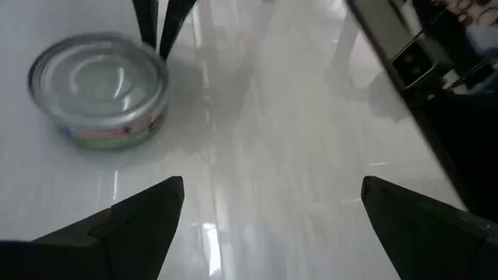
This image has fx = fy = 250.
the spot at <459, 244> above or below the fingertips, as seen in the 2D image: Below.
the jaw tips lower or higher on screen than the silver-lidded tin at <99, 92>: Lower.
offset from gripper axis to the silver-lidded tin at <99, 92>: 11.2 cm to the left / 3.0 cm up.
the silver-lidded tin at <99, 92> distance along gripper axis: 7.2 cm.
